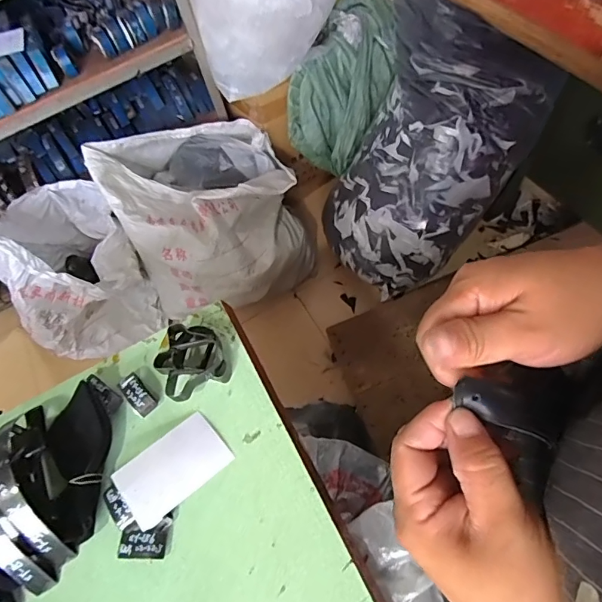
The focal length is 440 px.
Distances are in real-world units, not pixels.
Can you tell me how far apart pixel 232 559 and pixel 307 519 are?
117 mm

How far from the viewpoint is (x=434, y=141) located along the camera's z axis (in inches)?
48.26

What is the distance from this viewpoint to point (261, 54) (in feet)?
4.00

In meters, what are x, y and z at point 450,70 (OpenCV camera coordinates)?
(0.388, -0.599, 1.149)

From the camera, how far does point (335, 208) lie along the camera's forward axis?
5.071 ft

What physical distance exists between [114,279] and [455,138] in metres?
1.09

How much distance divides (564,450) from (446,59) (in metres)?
1.16

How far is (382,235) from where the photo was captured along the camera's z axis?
141.2 centimetres

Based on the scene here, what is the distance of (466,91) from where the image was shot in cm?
116.7

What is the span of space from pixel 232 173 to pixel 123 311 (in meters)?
0.63

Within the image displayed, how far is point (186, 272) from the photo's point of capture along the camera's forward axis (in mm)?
1404

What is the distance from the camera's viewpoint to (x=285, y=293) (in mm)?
1699

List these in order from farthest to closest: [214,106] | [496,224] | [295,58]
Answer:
1. [496,224]
2. [214,106]
3. [295,58]

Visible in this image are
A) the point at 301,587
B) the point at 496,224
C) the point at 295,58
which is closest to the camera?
the point at 301,587

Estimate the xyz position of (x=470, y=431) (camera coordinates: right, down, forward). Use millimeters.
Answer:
(83, 64, 217)

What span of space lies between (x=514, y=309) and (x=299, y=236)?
1.39 m

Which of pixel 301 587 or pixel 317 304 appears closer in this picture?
pixel 301 587

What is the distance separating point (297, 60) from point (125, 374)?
1048mm

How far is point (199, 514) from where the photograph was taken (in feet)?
2.13

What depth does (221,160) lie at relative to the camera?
4.887 feet

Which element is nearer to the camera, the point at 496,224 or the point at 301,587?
the point at 301,587

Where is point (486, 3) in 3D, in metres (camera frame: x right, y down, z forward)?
(0.282, -0.451, 0.670)

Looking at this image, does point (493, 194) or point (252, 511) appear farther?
point (493, 194)
